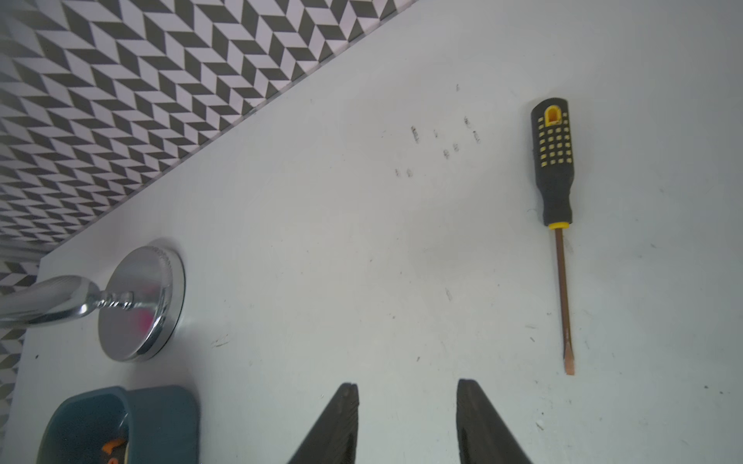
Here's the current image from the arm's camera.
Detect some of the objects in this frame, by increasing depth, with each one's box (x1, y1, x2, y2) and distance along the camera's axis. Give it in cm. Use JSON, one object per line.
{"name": "black yellow screwdriver", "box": [531, 98, 575, 375], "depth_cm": 19.2}
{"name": "blue plastic container", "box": [37, 386, 199, 464], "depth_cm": 25.1}

